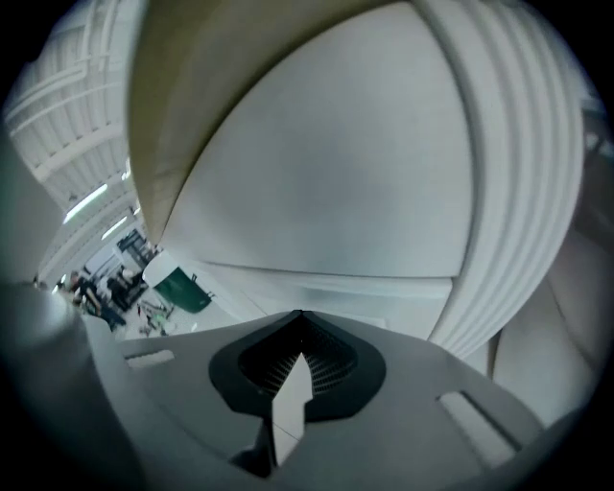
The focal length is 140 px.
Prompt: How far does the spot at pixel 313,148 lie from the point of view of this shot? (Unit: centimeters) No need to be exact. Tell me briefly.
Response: Its depth is about 6 centimeters.

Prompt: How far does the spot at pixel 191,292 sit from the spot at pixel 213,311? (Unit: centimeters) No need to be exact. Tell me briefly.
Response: Straight line: 28 centimeters.

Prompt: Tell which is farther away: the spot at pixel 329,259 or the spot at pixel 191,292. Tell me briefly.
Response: It would be the spot at pixel 191,292.

